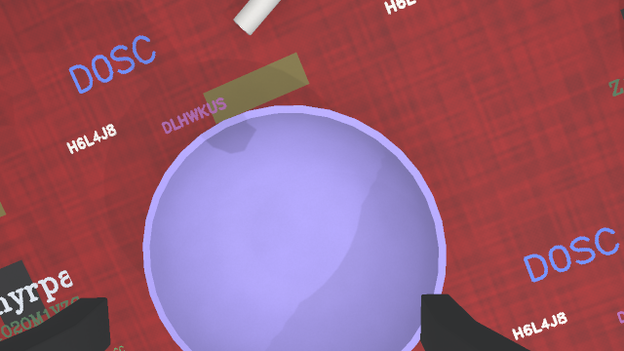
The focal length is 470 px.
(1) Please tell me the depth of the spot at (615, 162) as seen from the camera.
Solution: Approx. 221 mm.
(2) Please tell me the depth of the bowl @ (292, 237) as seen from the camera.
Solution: Approx. 231 mm.
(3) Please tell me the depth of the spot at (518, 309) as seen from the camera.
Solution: Approx. 233 mm.
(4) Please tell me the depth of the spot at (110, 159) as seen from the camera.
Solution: Approx. 237 mm.
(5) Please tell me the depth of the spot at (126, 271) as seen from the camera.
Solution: Approx. 244 mm.
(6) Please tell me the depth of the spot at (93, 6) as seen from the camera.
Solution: Approx. 228 mm.
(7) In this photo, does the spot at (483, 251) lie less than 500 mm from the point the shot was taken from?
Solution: Yes.
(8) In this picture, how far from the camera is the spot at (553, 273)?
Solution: Approx. 229 mm.
